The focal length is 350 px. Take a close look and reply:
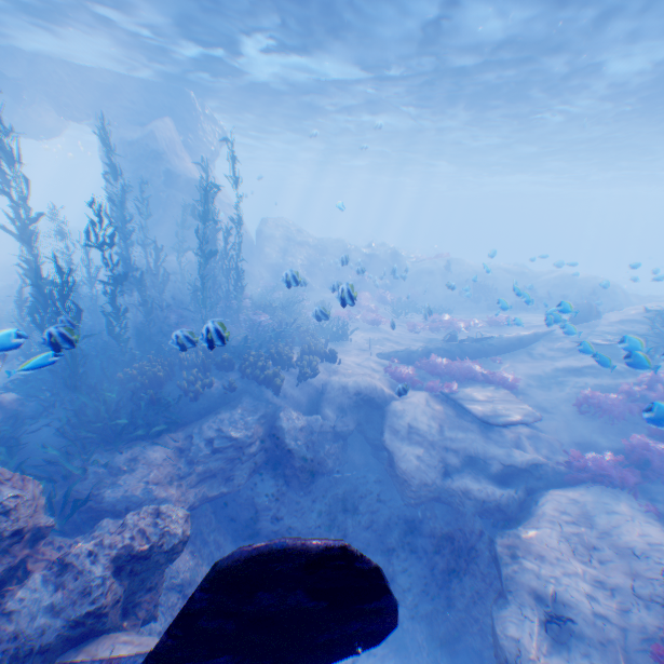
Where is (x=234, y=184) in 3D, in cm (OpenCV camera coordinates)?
(-394, -599, 1404)

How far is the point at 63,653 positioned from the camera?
427 centimetres

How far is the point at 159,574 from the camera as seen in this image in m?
5.29

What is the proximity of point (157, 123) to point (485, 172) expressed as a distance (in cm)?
4017

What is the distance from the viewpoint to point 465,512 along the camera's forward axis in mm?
9248

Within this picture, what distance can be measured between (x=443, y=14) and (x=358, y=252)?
16116 millimetres

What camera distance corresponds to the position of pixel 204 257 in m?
12.4

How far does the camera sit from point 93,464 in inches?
291

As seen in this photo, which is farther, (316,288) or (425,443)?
(316,288)

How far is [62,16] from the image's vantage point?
45.7 feet

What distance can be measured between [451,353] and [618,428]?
617 cm

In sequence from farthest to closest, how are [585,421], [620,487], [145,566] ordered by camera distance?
[585,421] > [620,487] > [145,566]

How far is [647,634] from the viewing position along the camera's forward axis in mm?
5932

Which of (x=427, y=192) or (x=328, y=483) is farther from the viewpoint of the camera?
(x=427, y=192)

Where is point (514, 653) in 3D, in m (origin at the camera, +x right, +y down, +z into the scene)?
(3.08, 5.44, 5.81)

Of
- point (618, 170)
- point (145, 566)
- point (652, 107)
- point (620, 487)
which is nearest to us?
point (145, 566)

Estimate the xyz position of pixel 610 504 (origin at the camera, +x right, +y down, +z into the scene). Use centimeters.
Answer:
(680, 423, 842)

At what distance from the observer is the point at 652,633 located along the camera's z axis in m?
5.92

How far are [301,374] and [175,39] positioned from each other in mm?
15746

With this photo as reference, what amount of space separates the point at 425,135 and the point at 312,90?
12427 mm

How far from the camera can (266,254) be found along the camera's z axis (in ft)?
80.3

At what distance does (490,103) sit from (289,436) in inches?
862
